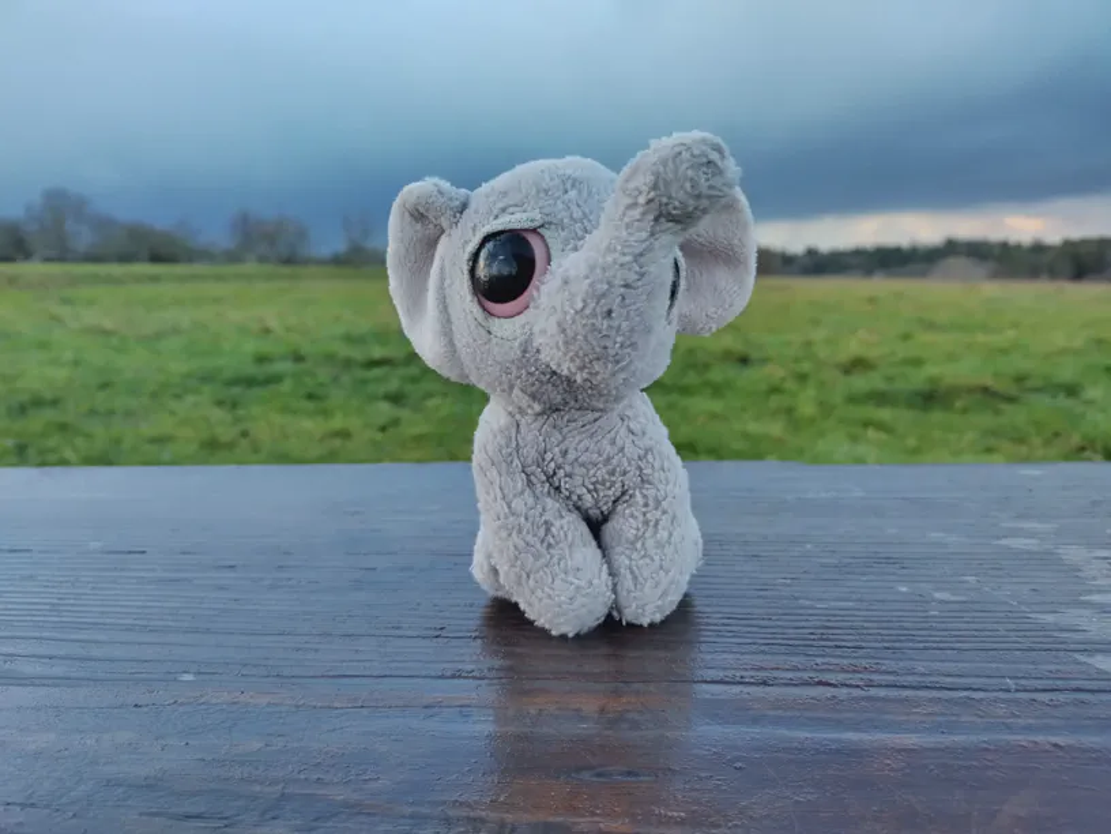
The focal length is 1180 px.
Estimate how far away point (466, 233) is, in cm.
35.9
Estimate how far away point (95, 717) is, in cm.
33.5
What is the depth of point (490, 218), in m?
0.354
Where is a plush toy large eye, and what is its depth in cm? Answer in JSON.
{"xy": [508, 270], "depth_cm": 34.5}
